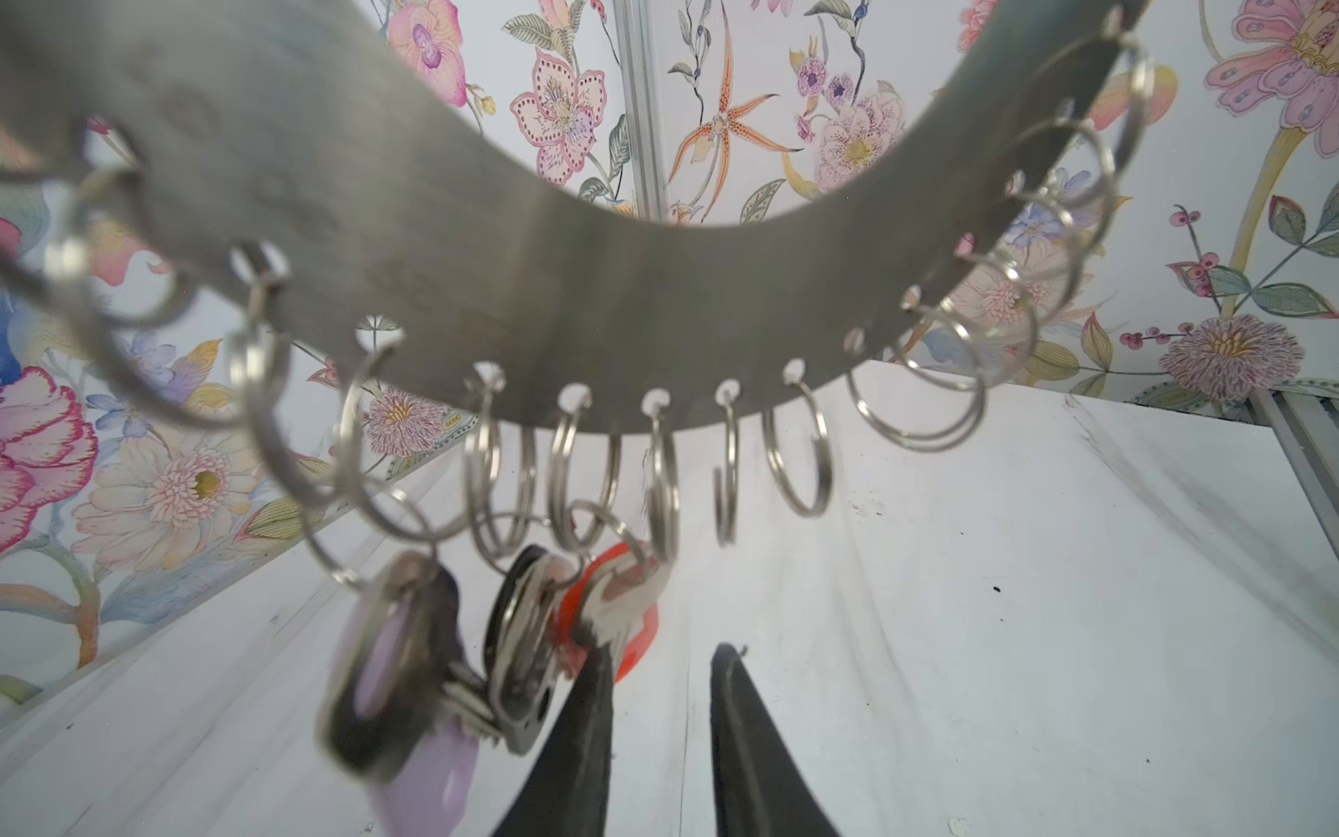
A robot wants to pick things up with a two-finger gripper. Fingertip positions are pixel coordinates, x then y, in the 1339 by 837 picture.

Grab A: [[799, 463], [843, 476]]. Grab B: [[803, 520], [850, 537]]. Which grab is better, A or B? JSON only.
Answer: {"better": "A", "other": "finger_hits_object"}

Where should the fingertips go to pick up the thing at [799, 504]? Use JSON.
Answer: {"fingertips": [[800, 485], [849, 457]]}

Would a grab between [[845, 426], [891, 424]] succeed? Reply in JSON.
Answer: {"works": true}

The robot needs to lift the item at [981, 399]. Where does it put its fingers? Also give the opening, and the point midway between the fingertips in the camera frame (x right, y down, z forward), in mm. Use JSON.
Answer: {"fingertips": [[946, 423], [975, 455]], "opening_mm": 51, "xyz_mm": [286, 29, 451]}

